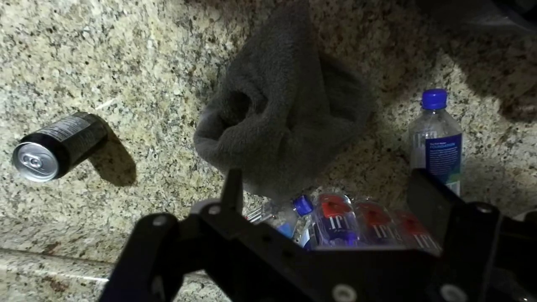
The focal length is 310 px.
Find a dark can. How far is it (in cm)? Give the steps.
Pixel: (63, 143)
Opposite edges: (51, 124), (72, 169)
Size in the image = sqrt((72 - 51)**2 + (169 - 124)**2) = 50 px
Actual size ~ 6.4 cm
Distance from the camera = focal length * actual size / size in the image = 310 * 6.4 / 50 = 39.7 cm
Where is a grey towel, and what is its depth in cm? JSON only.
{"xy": [277, 113], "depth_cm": 33.9}
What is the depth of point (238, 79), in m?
0.377
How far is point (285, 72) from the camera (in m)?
0.347
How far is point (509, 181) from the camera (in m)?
0.520
